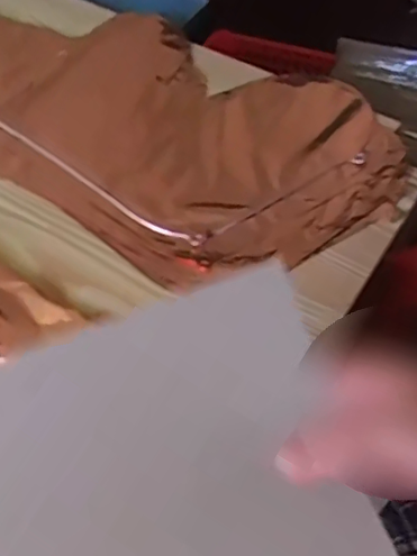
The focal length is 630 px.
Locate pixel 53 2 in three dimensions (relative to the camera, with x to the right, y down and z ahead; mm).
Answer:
(-159, -280, 638)

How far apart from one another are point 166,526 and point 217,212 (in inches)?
10.02

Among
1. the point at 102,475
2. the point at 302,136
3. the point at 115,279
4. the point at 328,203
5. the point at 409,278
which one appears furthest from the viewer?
the point at 409,278

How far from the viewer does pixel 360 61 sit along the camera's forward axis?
956 mm

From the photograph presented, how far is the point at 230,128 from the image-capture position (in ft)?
1.80

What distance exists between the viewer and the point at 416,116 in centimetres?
86.9

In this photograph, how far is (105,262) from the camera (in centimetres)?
46.1

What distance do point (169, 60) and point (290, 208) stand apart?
20.4cm

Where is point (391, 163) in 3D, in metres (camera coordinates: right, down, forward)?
(0.144, -0.091, 0.525)

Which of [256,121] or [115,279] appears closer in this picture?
[115,279]

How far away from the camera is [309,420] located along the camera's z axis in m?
0.30

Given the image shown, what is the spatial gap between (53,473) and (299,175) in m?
0.33

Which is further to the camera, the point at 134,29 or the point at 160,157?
the point at 134,29

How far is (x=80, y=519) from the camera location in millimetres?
289

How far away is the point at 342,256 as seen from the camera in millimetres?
476

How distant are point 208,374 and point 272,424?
1.52 inches

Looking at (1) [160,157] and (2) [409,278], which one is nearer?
(1) [160,157]

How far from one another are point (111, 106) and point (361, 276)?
259 mm

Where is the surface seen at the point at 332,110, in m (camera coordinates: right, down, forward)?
(0.105, -0.145, 0.567)

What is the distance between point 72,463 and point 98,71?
0.39 m

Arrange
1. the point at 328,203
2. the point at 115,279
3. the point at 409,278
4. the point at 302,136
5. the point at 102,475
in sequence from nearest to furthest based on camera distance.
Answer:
the point at 102,475 → the point at 115,279 → the point at 328,203 → the point at 302,136 → the point at 409,278

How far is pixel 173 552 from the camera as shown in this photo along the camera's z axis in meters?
0.29

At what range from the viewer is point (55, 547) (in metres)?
0.28
